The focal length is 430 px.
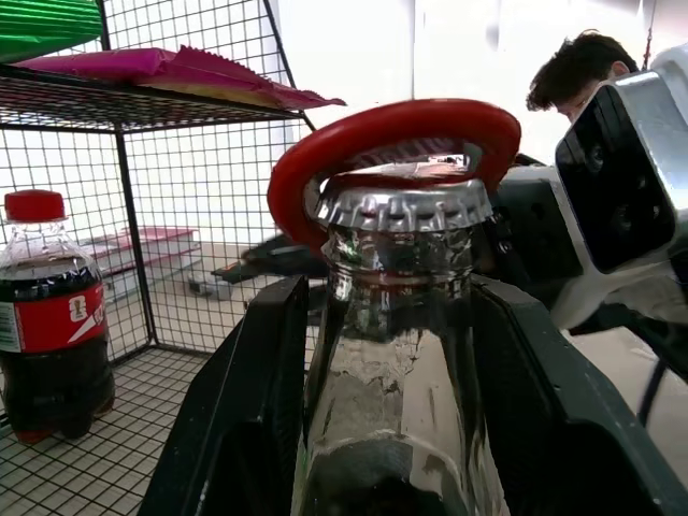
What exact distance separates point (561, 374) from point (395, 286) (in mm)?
30

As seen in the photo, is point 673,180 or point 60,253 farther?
point 60,253

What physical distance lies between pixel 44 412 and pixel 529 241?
312 millimetres

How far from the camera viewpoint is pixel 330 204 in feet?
0.255

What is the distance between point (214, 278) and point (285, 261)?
0.472 m

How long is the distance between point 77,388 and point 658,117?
1.113 feet

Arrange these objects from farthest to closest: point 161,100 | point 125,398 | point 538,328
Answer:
1. point 125,398
2. point 161,100
3. point 538,328

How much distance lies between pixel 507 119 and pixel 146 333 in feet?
1.451

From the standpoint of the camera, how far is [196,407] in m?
0.062

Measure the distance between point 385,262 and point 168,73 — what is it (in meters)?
0.140

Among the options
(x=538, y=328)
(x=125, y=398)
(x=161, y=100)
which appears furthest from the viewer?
(x=125, y=398)

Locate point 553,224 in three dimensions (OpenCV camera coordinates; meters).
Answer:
(0.072, -0.012, 0.149)

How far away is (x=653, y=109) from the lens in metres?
0.103

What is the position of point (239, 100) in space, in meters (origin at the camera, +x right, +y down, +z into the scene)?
(-0.058, -0.086, 0.229)

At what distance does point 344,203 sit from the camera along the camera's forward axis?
7.7 cm

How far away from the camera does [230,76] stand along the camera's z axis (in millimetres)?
194

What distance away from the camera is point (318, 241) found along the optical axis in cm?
8.6

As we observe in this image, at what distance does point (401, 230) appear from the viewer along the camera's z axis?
7.4 centimetres

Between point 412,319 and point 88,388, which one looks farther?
point 88,388

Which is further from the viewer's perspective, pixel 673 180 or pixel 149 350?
pixel 149 350

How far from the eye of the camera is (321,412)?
84 mm

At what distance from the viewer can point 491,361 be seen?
0.265 feet

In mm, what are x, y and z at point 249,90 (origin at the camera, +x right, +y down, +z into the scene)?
(-49, -84, 211)
